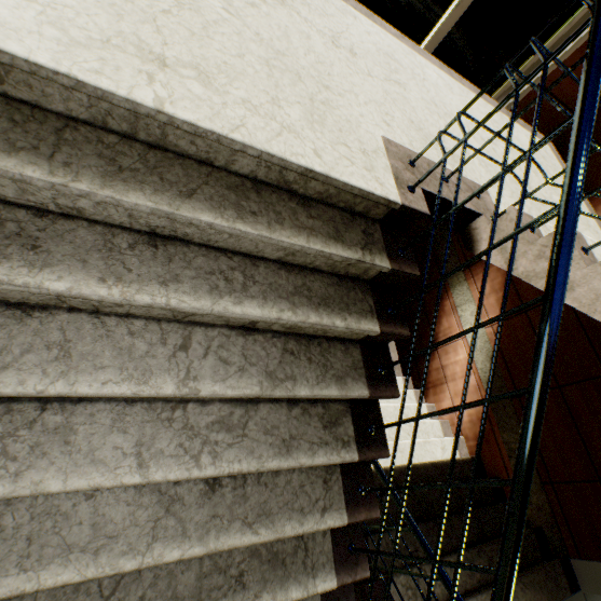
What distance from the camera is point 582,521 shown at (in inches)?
146

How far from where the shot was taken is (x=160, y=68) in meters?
1.34

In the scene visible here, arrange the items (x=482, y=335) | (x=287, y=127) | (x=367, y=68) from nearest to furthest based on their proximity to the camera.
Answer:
(x=287, y=127) < (x=367, y=68) < (x=482, y=335)

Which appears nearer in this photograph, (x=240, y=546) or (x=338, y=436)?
(x=240, y=546)

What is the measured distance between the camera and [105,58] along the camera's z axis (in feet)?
4.00

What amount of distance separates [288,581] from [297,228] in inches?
68.0

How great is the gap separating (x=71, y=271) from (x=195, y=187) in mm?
547

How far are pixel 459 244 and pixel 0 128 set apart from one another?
571 cm

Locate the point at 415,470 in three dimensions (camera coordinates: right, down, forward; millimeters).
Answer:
(1387, 2049, 4118)

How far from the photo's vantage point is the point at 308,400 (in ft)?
5.95

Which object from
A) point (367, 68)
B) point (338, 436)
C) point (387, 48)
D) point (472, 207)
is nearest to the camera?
point (338, 436)

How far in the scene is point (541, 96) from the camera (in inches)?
53.8

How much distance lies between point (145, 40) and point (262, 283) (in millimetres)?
1061

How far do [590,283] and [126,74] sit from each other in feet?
7.37

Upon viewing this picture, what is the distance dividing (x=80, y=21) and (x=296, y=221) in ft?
3.45

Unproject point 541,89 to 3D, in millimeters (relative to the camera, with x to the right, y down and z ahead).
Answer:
(958, -841, 1368)

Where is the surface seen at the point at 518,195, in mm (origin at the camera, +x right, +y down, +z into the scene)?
(1812, -868, 2854)

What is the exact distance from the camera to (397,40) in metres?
3.11

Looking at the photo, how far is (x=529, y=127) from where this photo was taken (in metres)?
4.28

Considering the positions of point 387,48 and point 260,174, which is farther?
point 387,48

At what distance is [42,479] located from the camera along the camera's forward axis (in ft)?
3.85

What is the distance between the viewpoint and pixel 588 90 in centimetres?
120

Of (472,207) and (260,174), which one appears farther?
(472,207)
